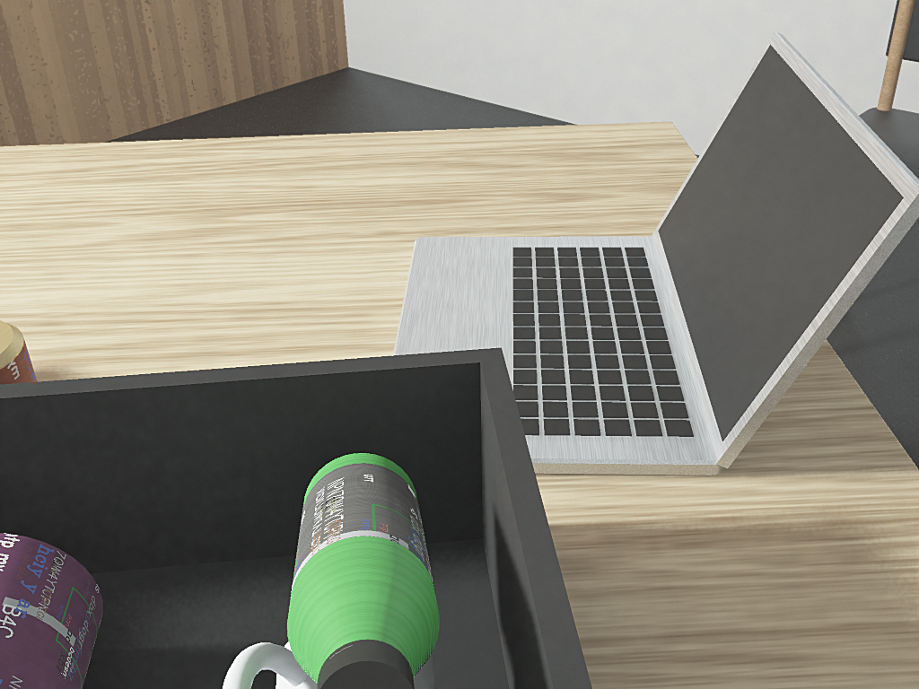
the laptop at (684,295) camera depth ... 717 millimetres
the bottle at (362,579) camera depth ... 323 millimetres
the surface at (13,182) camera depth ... 1008 millimetres
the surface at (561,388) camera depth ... 641 millimetres
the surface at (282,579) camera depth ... 513 millimetres
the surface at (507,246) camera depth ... 827 millimetres
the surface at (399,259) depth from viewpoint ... 836 millimetres
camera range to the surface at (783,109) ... 672 millimetres
